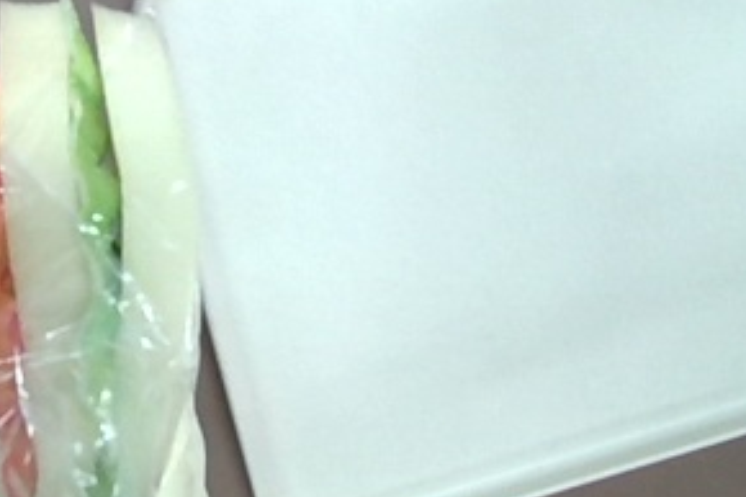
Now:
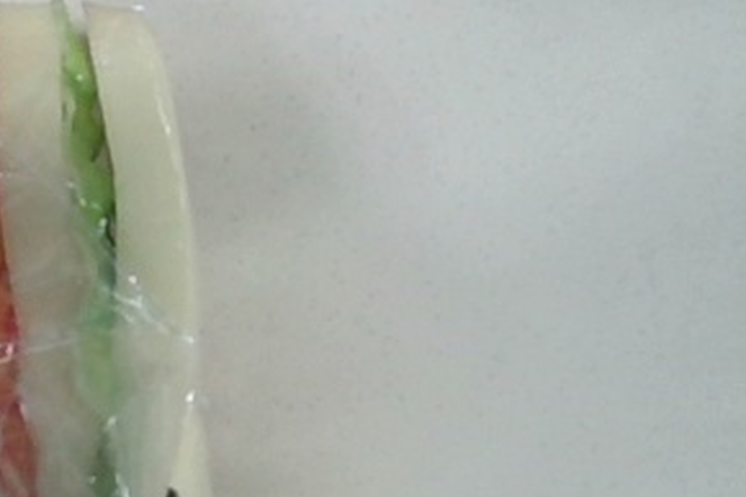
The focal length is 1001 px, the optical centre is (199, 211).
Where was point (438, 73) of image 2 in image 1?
[462, 65]
